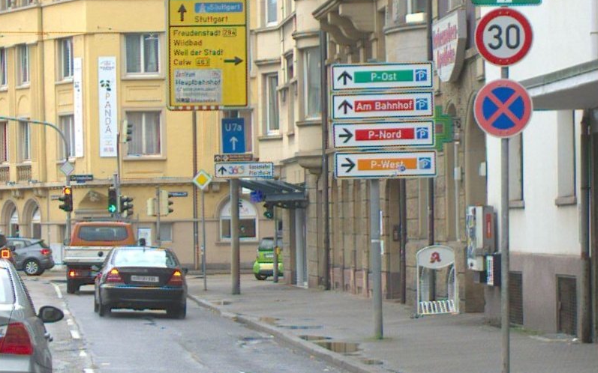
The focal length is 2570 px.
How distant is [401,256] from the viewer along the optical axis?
57427 mm

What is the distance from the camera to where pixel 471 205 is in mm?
46230

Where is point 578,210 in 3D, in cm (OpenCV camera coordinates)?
(390, 34, 3636)

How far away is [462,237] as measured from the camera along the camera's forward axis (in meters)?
47.0

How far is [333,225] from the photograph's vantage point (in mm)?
69277

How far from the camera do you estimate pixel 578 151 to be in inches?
1426

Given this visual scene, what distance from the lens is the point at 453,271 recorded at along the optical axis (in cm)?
4705

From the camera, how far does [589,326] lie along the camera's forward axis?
36.0m

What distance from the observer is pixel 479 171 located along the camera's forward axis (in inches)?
1817

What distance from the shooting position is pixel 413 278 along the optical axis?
54.4 m
